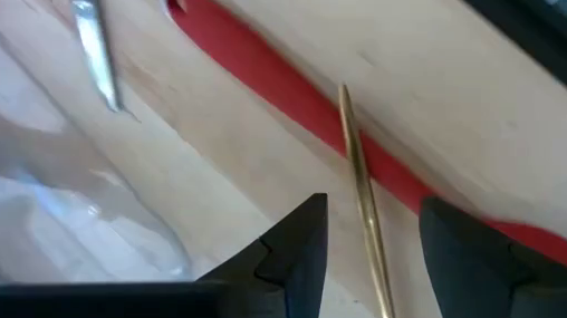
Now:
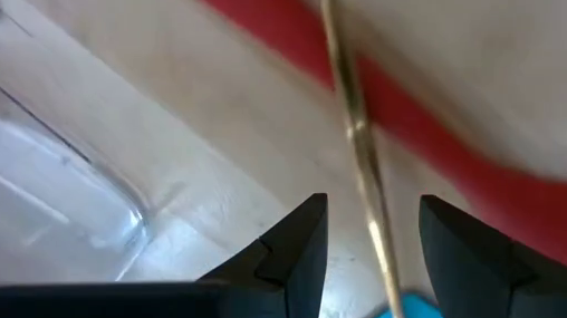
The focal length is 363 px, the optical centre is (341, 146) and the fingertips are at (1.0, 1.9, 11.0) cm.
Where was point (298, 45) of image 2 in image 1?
[323, 127]
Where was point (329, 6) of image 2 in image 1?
[344, 98]
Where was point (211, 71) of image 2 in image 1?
[261, 147]
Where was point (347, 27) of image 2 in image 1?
[355, 114]
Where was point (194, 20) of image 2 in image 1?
[254, 112]
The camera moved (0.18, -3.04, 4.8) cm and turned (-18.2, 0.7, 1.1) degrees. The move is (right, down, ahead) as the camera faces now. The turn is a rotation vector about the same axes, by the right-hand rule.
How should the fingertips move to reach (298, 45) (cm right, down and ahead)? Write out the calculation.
Same point in image 1: (323, 127)
Lens distortion: small
Without the rotation = (323, 127) rotated by (18.2, -0.7, -1.1) degrees = (316, 6)
Disparity in y = 6 − 45 = -39 px
Pixels from centre = 6 − 146 = -140 px
Depth = (focal length × move down − pixels from centre × move ahead) / disparity = (363 × (-3.04) − (-140) × 4.8) / (-39) = (-1103.52 − (-672)) / (-39) = -431.52 / (-39) = 11.1 cm
Right of the camera = (x − centre x) × depth / focal length = (298 − 341) × 11.1 / 363 = -1.3 cm
Down from the camera = (y − centre y) × depth / focal length = (45 − 146) × 11.1 / 363 = -3.1 cm
From the fingertips = (right, down, depth) − fingertips = (-1.3, -3.1, 11.1) − (1.0, 1.9, 11.0) = (-2.3, -5.0, 0.1) cm
If I closed now, would that point be between the fingertips? no
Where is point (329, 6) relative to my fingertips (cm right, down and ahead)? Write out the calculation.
Same point in image 1: (344, 98)
Lens distortion: small, but the point shifts too little to triangulate reliably
Depth ≈ 10.5 cm
Right of the camera = (x − centre x) × depth / focal length = (329 − 341) × 10.5 / 363 = -0.3 cm
Down from the camera = (y − centre y) × depth / focal length = (6 − 146) × 10.5 / 363 = -4.0 cm
From the fingertips = (right, down, depth) − fingertips = (-0.3, -4.0, 10.5) − (1.0, 1.9, 11.0) = (-1.3, -5.9, -0.5) cm
If I closed now, would that point be between the fingertips? no
